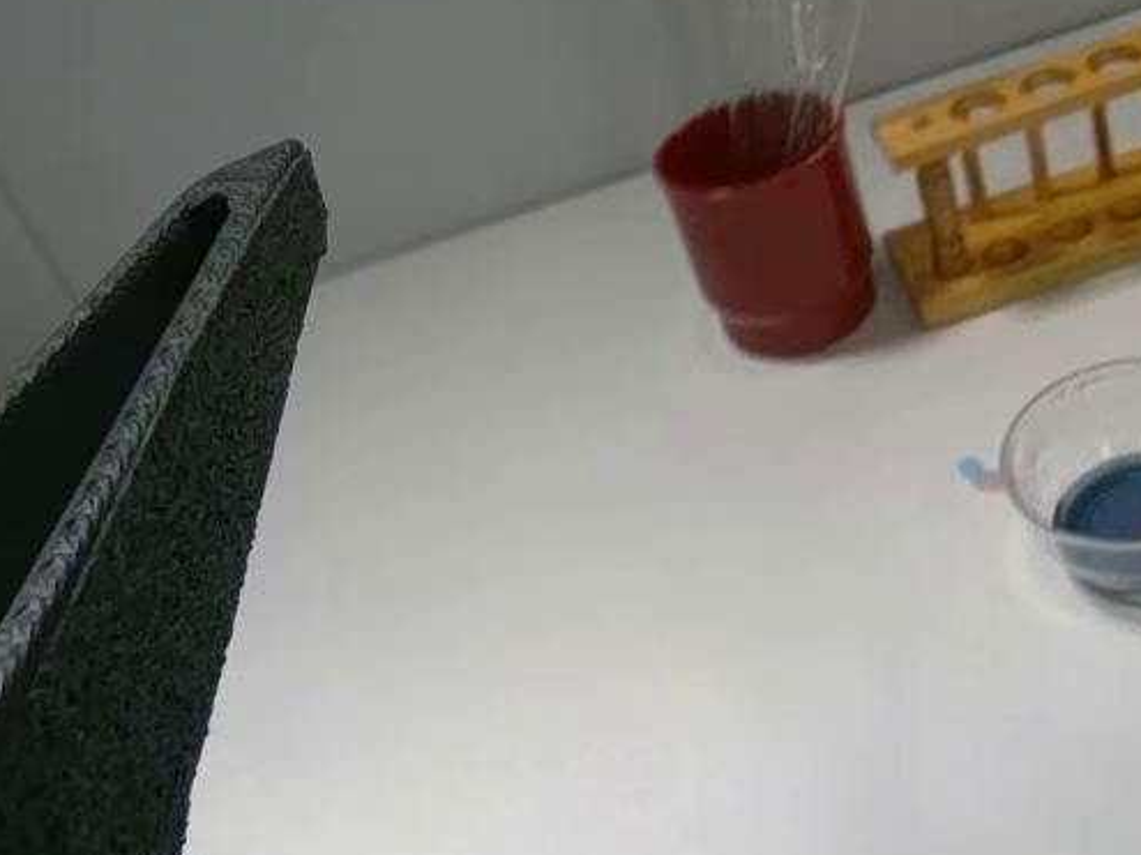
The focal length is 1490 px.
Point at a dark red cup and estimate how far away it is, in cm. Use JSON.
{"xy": [764, 201], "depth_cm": 58.4}
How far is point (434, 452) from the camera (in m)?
0.64
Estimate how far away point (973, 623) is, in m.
0.48
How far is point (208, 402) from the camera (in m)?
0.10
